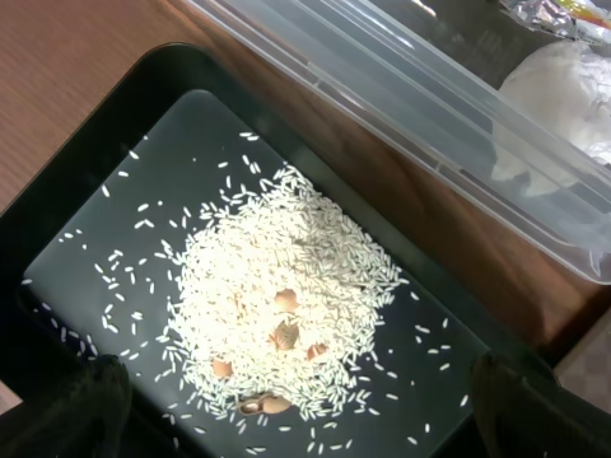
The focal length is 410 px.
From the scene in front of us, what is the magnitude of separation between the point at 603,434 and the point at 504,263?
0.653ft

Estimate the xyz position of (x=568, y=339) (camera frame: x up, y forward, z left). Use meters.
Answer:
(-0.065, 0.244, -0.155)

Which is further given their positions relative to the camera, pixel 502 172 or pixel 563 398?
pixel 502 172

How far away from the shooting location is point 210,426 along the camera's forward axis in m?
0.24

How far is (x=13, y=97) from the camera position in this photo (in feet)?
0.78

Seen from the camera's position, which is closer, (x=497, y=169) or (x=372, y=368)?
(x=497, y=169)

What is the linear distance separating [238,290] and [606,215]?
0.584 ft

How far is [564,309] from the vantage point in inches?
9.61

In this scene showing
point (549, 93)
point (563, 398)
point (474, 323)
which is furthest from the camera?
point (474, 323)

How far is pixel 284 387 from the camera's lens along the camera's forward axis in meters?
0.24

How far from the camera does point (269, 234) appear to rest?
9.33 inches

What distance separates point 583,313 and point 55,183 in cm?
30.4

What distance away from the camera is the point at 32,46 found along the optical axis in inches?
9.37

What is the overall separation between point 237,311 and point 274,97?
0.412 ft

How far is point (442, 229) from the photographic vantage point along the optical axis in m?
0.24

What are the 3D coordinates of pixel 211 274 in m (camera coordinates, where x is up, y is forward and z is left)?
(-0.026, 0.237, 0.054)

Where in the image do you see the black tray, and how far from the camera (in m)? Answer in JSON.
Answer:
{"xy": [1, 280], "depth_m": 0.228}

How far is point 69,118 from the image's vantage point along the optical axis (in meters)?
0.24
